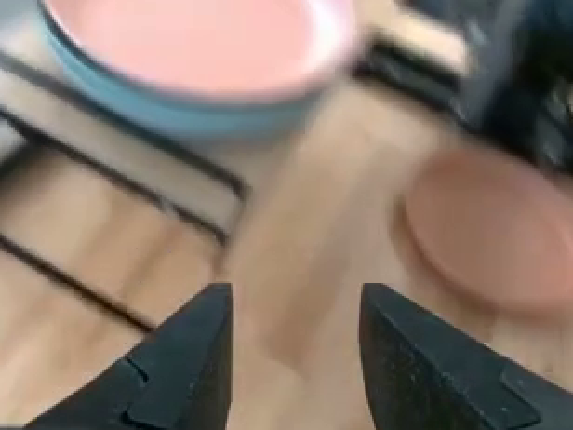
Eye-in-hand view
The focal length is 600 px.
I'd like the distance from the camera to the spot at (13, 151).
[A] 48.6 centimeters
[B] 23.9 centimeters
A
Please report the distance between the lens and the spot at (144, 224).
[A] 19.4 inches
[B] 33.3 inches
A
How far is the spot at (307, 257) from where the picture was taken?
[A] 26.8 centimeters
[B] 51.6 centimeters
B
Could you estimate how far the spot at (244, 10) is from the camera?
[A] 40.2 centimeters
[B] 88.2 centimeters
A
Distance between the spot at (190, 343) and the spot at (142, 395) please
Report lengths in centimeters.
1.5 centimeters
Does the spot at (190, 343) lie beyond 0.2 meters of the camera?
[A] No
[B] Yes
A
